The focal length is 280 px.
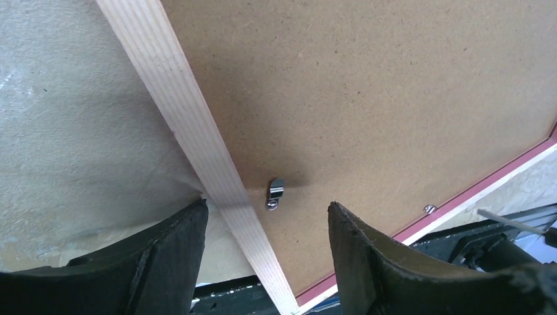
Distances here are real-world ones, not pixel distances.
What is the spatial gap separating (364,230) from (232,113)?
6.9 cm

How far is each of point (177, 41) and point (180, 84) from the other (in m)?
0.01

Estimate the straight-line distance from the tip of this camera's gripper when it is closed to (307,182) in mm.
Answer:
29

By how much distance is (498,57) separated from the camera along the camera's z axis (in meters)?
0.17

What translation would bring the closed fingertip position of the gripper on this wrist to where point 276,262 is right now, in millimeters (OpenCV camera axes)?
(4, 42, 33)

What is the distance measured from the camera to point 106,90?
10.0 centimetres

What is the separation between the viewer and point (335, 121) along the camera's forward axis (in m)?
0.14

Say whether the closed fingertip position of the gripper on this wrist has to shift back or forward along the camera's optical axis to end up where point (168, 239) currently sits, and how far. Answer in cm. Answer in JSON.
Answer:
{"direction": "back", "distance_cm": 5.4}

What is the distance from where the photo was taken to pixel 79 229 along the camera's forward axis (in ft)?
0.41

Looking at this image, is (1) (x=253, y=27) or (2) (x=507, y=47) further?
(2) (x=507, y=47)

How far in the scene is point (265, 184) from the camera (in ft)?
0.49

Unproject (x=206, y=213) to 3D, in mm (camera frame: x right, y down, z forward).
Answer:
(-38, 27, 142)

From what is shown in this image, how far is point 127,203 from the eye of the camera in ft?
0.42

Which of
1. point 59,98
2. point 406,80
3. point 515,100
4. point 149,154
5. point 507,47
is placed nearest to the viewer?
point 59,98

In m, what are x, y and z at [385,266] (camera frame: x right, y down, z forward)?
(0.025, 0.026, 0.069)

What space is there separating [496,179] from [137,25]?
321 mm

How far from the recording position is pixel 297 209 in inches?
6.73

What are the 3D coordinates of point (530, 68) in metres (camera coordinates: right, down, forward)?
(0.176, -0.065, 0.199)

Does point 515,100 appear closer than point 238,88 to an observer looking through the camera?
No

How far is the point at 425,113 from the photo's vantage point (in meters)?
0.17

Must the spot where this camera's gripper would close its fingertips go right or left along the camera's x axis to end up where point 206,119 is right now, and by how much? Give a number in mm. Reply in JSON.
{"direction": "left", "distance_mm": 22}

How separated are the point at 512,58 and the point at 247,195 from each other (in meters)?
0.19

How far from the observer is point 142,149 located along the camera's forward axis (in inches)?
4.62

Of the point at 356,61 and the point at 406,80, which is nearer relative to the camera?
the point at 356,61

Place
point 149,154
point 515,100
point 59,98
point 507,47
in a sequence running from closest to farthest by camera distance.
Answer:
point 59,98 → point 149,154 → point 507,47 → point 515,100

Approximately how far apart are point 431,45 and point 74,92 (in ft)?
0.52

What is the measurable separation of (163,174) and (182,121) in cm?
3.5
